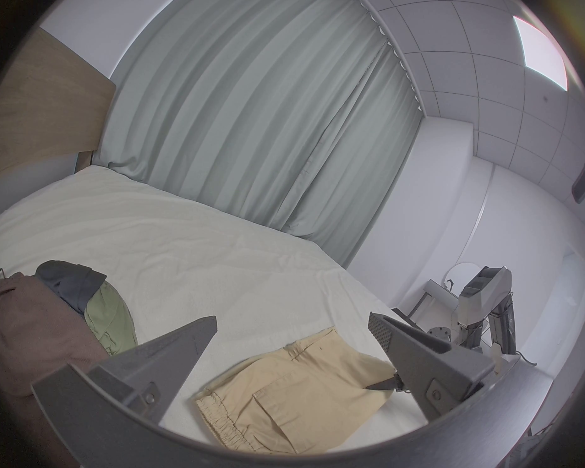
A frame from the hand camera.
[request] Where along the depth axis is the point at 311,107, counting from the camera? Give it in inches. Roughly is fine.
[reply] roughly 43 in
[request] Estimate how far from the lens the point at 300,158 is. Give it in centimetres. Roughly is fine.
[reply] roughly 126 cm
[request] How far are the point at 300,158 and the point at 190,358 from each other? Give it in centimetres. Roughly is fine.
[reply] roughly 139 cm
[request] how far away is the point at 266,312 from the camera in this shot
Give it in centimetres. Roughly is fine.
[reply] roughly 43 cm
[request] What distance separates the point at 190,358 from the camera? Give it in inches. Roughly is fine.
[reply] roughly 2 in
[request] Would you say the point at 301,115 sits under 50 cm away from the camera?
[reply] no
